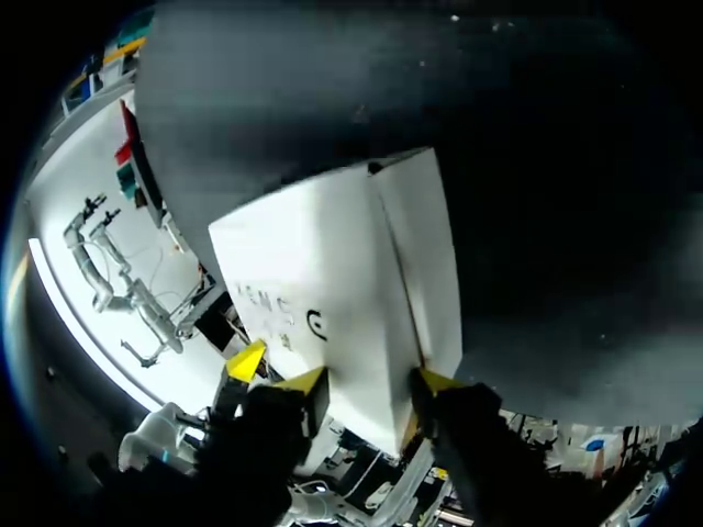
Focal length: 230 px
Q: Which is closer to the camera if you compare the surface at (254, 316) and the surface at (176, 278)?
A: the surface at (254, 316)
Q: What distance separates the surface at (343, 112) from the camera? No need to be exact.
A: 8 cm
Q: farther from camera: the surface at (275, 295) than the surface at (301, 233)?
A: yes
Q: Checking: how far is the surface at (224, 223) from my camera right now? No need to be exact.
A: 14 cm
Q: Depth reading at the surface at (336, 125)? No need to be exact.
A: 9 cm
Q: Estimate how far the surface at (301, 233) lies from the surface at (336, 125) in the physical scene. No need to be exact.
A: 6 cm
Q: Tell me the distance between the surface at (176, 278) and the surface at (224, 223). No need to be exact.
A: 312 cm
